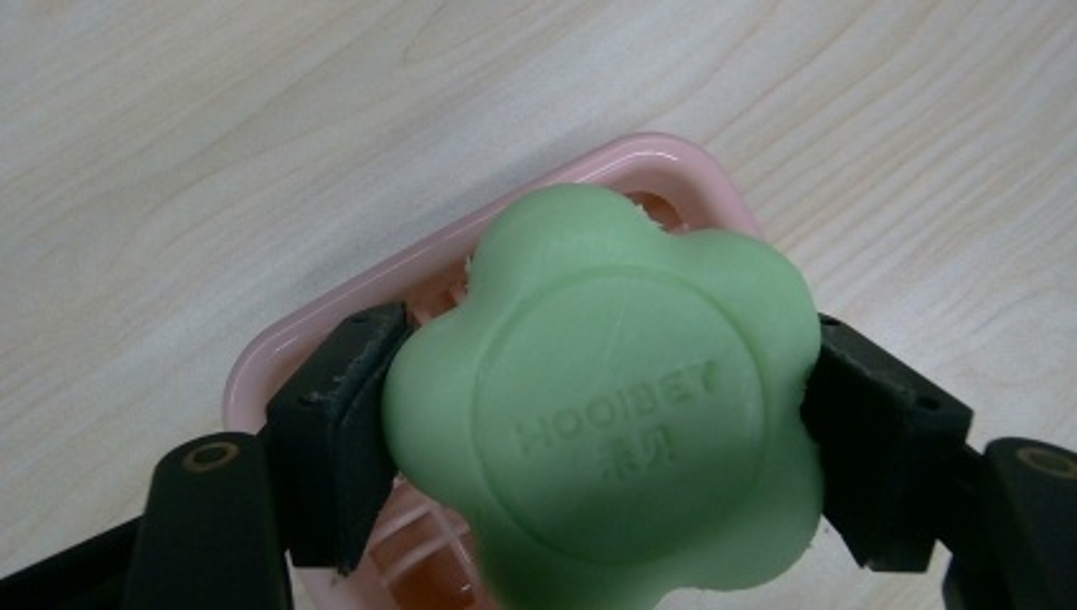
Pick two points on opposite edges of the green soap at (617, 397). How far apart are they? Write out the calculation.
Real size ≈ 5.9 cm
Edge pixels: (384, 397), (801, 397)
Size in pixels = 801 − 384 = 417 px
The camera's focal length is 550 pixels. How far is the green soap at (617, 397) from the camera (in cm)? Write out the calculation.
Distance = focal length × real size / size in pixels = 550 × 5.9 / 417 = 7.8 cm
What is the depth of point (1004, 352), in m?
0.159
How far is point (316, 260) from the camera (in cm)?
14.6
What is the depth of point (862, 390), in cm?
7.5
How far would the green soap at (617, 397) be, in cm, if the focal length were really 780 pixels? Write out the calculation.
Distance = focal length × real size / size in pixels = 780 × 5.9 / 417 = 11.0 cm
